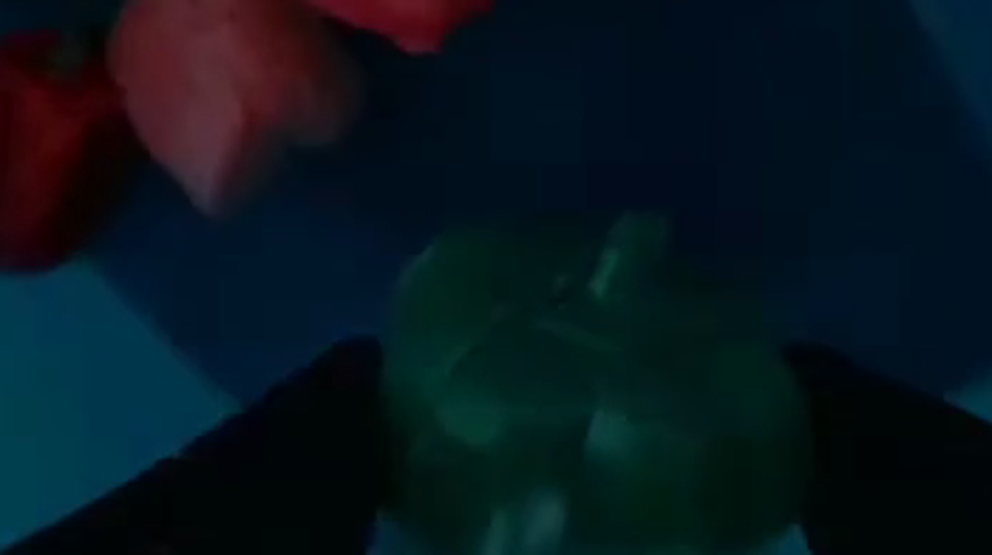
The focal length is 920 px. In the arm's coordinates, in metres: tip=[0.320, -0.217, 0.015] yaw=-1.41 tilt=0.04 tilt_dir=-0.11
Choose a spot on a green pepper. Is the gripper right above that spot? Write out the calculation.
Green pepper: at (582, 440)
Spot straight below the gripper: (581, 389)
Offset right in the image: about -0.003 m
Offset up in the image: about 0.008 m, ignoring height (the point only appears below the landing spot because of the viewpoint)
Image right, in the arm's axes = (cos(yaw), sin(yaw)) = (cos(-1.41), sin(-1.41)) = (0.160, -0.987)
Image up, in the arm's axes = (-sin(yaw), cos(yaw)) = (0.987, 0.160)
Move = offset right * image right + offset up * image up = -0.003 * (0.160, -0.987) + 0.008 * (0.987, 0.160) = (0.007, 0.004) m
New position = tip + move = (0.320, -0.217) + (0.007, 0.004) = (0.327, -0.213) m
Distance to move = sqrt(0.007^2 + 0.004^2) = 0.008 m
Lined up (within 0.02 m)? 0.008 < 0.02, so yes
